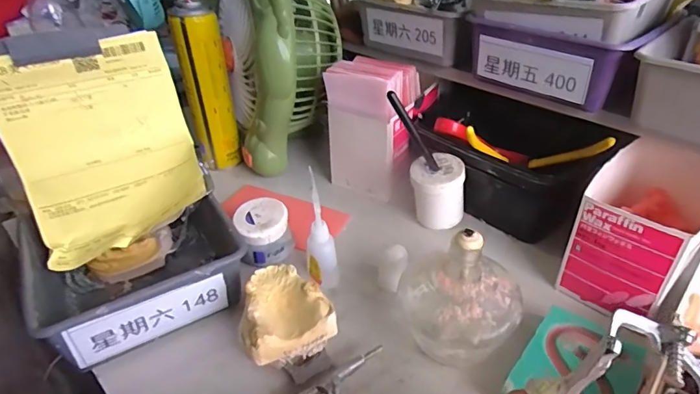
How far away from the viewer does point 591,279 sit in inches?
15.02

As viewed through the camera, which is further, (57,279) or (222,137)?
(222,137)

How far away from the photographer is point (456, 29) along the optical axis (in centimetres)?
48.9

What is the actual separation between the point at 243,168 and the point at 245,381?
12.97 inches

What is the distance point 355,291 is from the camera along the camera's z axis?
0.423 meters

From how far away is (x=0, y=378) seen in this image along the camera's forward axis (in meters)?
0.780

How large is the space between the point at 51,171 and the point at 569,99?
19.43 inches

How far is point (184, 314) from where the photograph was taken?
1.240 feet

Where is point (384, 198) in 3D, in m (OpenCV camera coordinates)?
(0.042, 0.002, 0.533)

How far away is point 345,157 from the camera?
1.794ft

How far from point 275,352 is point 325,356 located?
46 millimetres

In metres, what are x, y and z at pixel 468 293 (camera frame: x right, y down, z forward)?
(0.085, 0.069, 0.318)

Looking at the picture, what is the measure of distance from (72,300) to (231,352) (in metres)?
0.168

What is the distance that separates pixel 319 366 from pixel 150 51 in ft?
1.175

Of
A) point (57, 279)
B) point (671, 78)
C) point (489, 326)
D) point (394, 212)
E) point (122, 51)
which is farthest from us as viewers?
point (394, 212)

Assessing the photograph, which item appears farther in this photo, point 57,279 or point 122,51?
point 122,51

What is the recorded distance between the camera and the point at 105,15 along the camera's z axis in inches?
44.09

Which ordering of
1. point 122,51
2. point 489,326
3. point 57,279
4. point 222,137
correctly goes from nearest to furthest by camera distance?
point 489,326, point 57,279, point 122,51, point 222,137

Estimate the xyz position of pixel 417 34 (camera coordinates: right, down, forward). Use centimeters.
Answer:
(8.0, -19.1, 52.1)

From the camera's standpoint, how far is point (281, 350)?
1.076 feet

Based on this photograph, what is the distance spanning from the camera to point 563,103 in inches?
16.69

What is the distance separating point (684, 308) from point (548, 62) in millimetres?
240

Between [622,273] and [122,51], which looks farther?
[122,51]
